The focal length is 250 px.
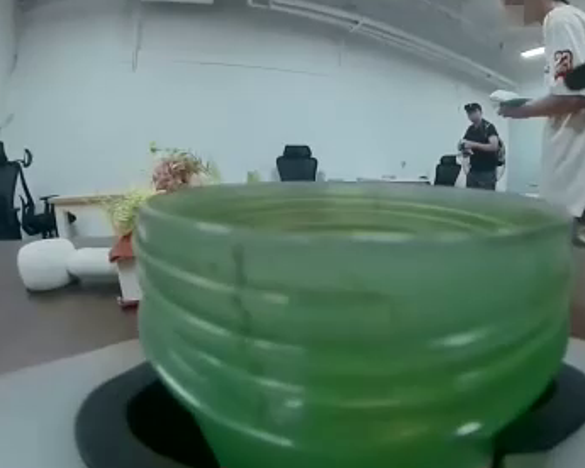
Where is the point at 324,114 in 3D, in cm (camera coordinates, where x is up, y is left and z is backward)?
(162.5, -38.9, -322.9)

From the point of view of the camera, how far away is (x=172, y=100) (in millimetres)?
2798

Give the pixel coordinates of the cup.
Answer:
(353, 351)

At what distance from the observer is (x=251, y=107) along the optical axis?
3.018m

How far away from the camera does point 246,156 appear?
10.408ft

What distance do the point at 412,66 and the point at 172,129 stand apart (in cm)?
369.4

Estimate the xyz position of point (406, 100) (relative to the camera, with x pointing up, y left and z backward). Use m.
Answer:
(2.125, -1.733, -3.423)

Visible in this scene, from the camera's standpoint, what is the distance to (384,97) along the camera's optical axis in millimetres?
3338

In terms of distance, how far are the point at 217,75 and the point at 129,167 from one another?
1.513 metres

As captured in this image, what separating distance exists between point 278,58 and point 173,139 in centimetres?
166.2

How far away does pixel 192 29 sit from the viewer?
2.597 meters

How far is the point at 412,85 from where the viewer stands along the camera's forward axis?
338.2cm

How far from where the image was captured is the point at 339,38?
297.3 centimetres

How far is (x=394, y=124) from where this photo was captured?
3.489 metres

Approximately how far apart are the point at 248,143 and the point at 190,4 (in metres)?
1.983
